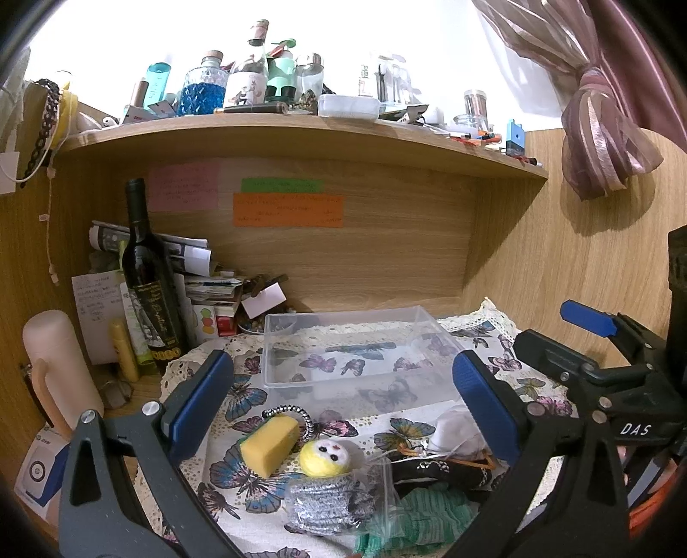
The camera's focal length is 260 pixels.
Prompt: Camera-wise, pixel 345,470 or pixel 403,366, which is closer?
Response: That would be pixel 345,470.

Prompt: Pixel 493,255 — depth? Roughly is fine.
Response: Estimated at 0.50 m.

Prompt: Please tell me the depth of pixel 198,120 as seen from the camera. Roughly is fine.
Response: Estimated at 0.21 m.

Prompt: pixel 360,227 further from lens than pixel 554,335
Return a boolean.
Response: true

